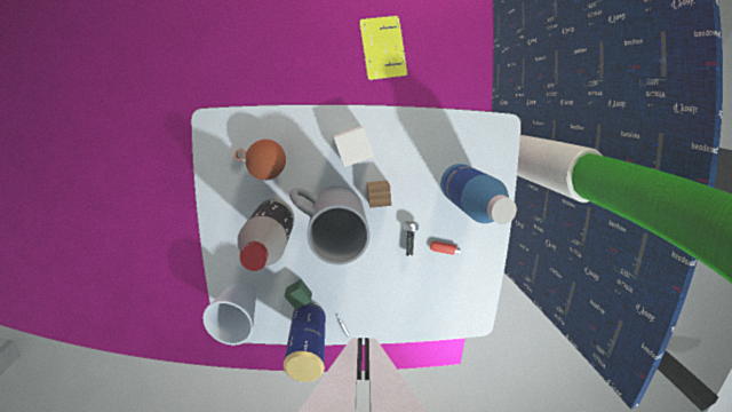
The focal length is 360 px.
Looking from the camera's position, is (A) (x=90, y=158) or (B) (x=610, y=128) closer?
(A) (x=90, y=158)

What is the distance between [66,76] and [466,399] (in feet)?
7.306

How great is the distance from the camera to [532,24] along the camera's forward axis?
79.1 cm

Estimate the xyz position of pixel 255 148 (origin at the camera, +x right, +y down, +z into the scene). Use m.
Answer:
(-0.139, -0.073, 0.437)

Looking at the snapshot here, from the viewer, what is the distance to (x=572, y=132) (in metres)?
0.678

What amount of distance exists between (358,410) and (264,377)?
0.555 metres

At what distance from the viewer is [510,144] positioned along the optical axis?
50.9cm

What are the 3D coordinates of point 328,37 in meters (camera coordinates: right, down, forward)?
(-0.050, -0.229, 0.452)

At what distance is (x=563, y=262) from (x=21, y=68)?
1.166 meters

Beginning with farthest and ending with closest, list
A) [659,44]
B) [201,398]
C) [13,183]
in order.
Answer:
[201,398]
[13,183]
[659,44]

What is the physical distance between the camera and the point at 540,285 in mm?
810

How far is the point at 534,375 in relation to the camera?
184.6 cm

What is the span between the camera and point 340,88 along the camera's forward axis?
1.548 feet

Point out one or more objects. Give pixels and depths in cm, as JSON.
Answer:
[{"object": "bolt", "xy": [411, 236], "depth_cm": 51.5}, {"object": "ball", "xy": [265, 159], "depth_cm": 43.4}, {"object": "bottle", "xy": [265, 235], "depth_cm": 39.1}, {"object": "can", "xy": [305, 343], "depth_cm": 44.0}, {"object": "mug", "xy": [334, 224], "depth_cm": 51.5}, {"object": "block", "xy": [353, 145], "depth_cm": 45.2}]

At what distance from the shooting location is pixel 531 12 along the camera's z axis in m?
0.786

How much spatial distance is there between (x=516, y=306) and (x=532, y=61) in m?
1.289

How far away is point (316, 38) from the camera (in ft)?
1.480
